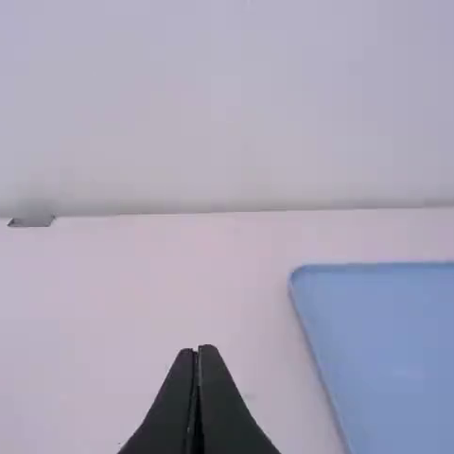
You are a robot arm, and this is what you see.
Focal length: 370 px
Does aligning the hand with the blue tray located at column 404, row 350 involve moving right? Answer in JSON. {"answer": true}
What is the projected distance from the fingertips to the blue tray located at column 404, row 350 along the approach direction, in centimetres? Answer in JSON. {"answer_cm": 18.9}
